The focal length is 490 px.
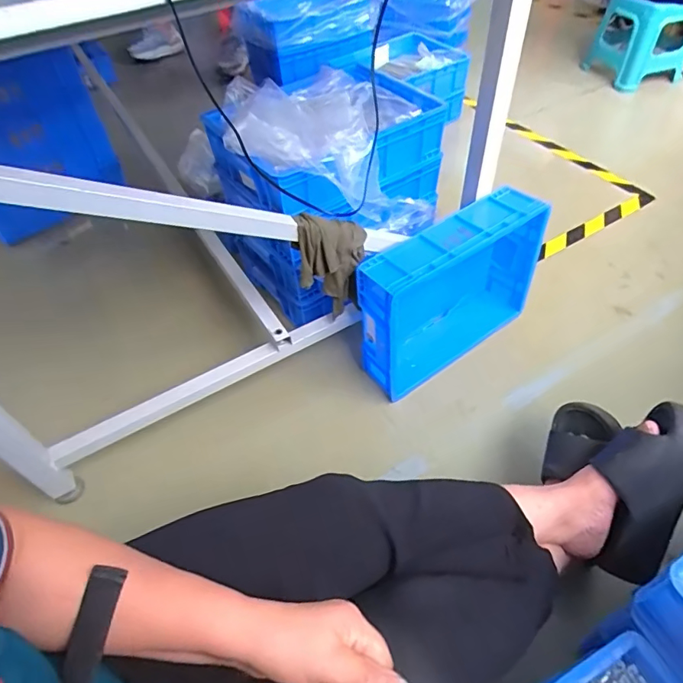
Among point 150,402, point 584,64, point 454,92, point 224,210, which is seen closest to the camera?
point 224,210

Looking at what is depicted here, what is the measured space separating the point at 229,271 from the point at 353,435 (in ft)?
1.417

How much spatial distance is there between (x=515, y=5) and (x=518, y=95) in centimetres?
128.6

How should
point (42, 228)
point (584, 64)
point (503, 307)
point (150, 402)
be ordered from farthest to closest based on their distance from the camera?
point (584, 64), point (42, 228), point (503, 307), point (150, 402)

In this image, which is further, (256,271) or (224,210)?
(256,271)

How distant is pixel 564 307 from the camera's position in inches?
45.60

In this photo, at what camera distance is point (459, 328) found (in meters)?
1.122

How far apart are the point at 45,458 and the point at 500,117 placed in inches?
37.24

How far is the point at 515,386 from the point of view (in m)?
1.053

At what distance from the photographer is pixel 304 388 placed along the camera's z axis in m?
1.058

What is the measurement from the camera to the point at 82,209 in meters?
0.579

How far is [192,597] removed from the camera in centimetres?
36.2

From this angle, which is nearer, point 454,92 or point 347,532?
point 347,532

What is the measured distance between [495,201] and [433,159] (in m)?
0.160

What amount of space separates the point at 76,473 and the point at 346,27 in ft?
4.920

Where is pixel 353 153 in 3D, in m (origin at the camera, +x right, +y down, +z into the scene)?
(0.020, -0.322, 0.836)

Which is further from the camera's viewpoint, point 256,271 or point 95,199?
point 256,271

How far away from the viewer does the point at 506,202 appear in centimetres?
96.6

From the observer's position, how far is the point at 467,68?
1.531 meters

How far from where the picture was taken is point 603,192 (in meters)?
1.467

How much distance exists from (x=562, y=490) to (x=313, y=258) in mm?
507

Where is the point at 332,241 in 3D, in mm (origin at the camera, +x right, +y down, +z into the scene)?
(-15, -165, 809)

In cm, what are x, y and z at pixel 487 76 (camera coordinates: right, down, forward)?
(24.0, -43.9, 80.8)
